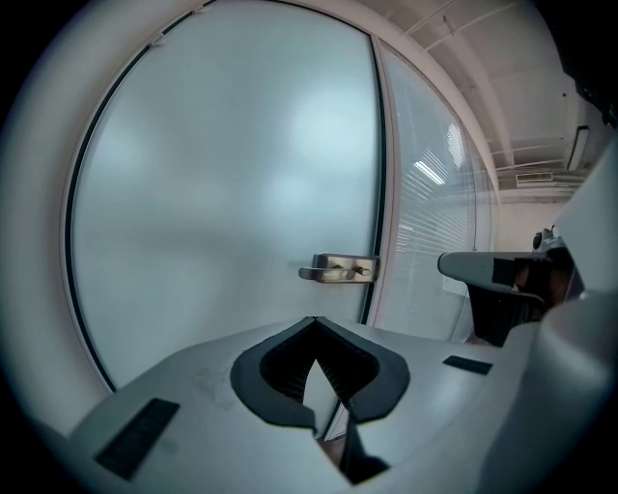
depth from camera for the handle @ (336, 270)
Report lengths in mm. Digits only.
329
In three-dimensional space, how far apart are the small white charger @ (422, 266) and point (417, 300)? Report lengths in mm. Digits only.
no small white charger in this image
